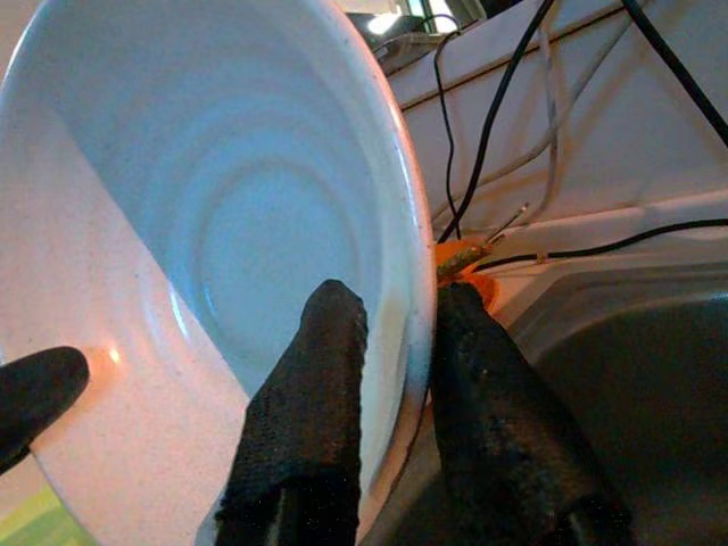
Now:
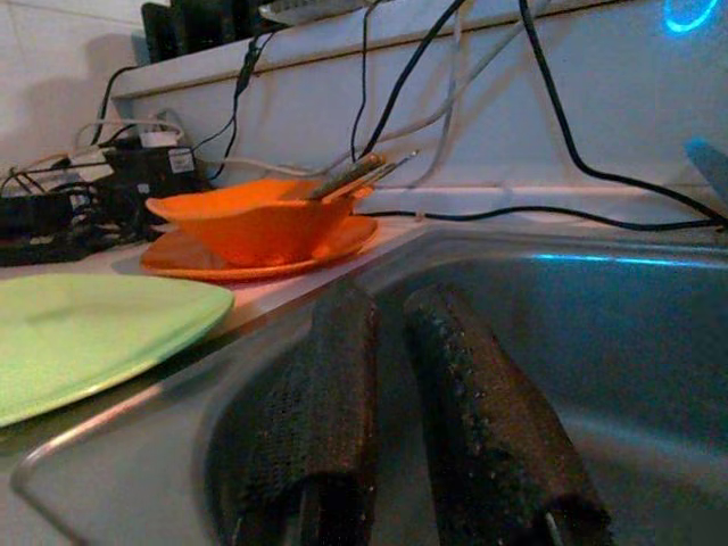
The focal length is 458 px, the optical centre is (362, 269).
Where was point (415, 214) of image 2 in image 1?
[536, 256]
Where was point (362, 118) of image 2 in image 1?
[454, 165]
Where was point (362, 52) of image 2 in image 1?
[439, 95]
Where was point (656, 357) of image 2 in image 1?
out of view
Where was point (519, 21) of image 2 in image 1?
[621, 12]
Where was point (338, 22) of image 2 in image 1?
[406, 73]
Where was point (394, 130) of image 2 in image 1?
[493, 171]
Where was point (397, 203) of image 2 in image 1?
[511, 245]
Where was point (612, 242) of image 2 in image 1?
out of view
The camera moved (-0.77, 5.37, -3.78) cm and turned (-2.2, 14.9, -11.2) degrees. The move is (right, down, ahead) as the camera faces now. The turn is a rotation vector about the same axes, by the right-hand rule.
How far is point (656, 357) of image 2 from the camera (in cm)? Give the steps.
Match in image 1: out of view, so can't triangulate
Depth: about 35.8 cm
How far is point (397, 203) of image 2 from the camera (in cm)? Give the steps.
Match in image 1: (511, 245)
Lens distortion: small
With the camera's turn undone = (511, 245) rotated by (2.2, -14.9, 11.2) degrees = (391, 246)
Parallax in y = 246 - 203 = 43 px
Pixels from centre = 246 - 269 = -23 px
Depth = (focal length * move down - pixels from centre * move ahead) / parallax = (458 * 5.37 - (-23) * (-3.78)) / 43 = (2459.46 - 86.94) / 43 = 2372.52 / 43 = 55.2 cm
